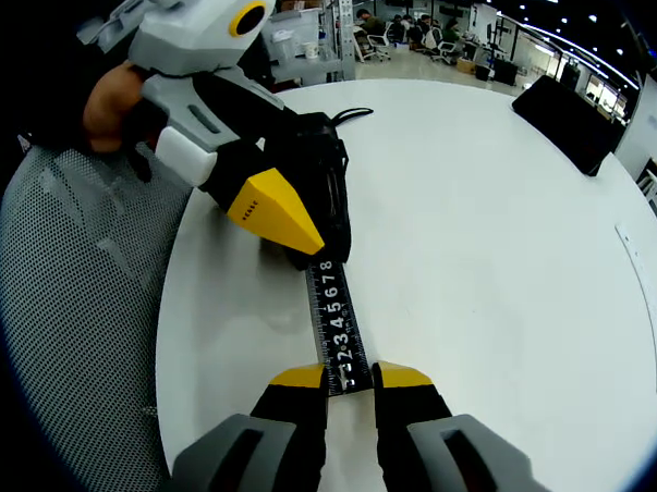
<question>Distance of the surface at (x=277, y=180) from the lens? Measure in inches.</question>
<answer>Around 4.2 in.</answer>
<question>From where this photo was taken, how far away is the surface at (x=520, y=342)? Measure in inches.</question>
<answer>Around 4.2 in.</answer>
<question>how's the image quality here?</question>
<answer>wide-angle distortion with dark corners, bright tabletop</answer>
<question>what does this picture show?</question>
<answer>a black ruler-like strip between two yellow-tipped grippers over a white table, with an office-like room behind.</answer>
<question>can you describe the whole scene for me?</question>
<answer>two grippers with yellow parts are at either end of a black strip with white ruler markings, over a round white table. a hand is at the left by the upper device, next to some grey mesh. in the background there's an office-like space with people sitting on chairs, and a dark object sits near the table's far right edge.</answer>
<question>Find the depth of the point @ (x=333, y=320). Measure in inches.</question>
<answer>Around 4.8 in.</answer>
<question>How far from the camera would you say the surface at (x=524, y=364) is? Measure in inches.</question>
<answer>Around 3.9 in.</answer>
